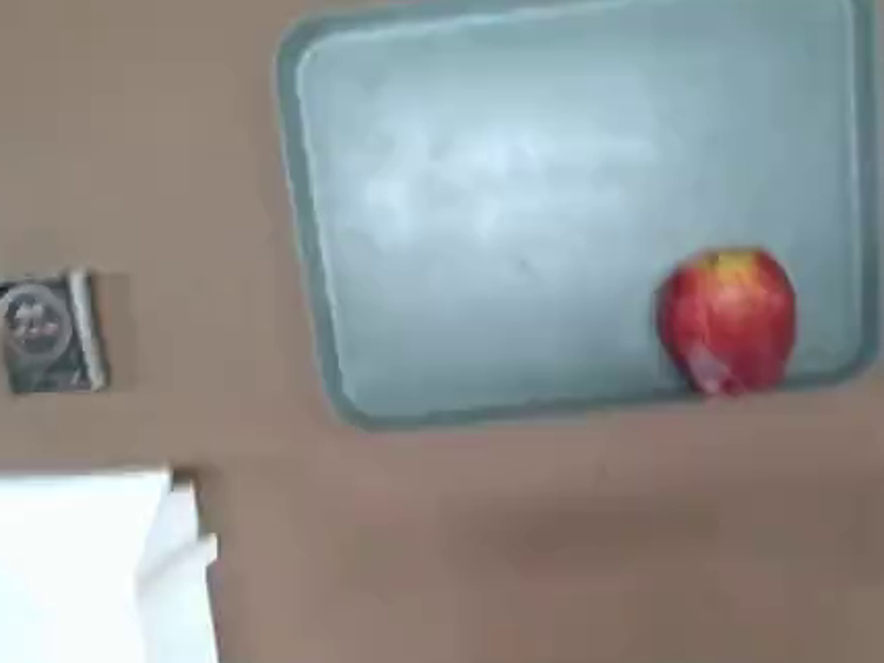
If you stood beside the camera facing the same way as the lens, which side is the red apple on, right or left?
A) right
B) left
A
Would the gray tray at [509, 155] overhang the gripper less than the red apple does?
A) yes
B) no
B
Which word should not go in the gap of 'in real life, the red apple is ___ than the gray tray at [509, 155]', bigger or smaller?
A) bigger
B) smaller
A
